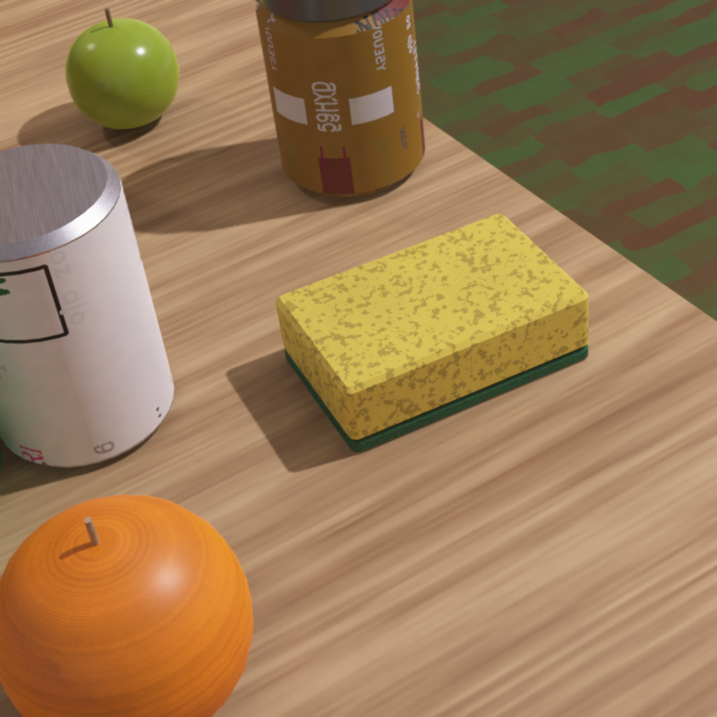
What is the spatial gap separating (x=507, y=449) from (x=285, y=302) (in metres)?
0.11

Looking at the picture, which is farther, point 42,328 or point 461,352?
point 461,352

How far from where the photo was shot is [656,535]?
0.49 m

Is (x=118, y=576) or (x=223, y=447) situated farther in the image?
(x=223, y=447)

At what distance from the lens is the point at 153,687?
402mm

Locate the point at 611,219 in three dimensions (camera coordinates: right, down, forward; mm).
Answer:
(401, -219, 2174)

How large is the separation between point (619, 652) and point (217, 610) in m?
0.14

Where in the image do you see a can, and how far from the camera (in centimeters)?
[74, 313], 50.1 centimeters

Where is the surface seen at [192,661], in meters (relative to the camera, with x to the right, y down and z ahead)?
(-0.049, 0.089, 0.406)

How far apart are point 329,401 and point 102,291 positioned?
0.329ft

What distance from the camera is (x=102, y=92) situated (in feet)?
2.35

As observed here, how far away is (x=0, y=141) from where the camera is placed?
0.76 meters

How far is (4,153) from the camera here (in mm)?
528

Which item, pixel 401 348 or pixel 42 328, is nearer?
pixel 42 328

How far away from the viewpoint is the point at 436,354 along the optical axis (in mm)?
528

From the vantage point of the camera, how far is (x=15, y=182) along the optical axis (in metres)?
0.51

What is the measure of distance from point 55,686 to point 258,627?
9.5 cm

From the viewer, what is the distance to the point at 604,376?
558 mm
